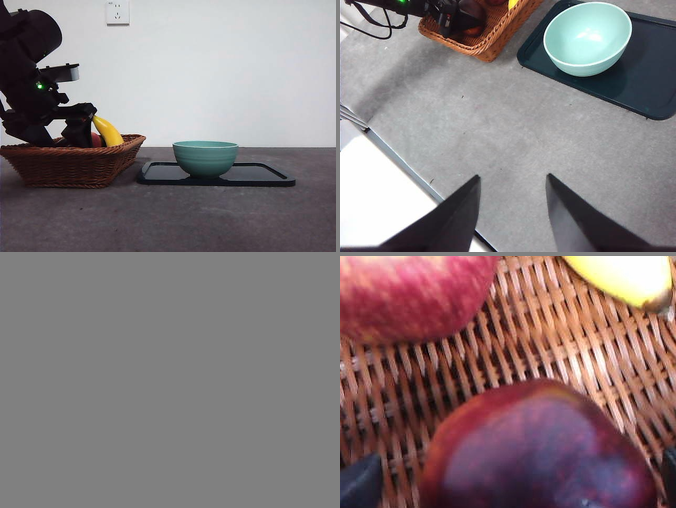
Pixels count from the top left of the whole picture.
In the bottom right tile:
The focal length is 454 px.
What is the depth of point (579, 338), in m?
0.178
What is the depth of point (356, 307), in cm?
12.8
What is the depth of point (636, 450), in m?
0.120
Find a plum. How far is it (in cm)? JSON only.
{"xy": [536, 490], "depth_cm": 10.2}
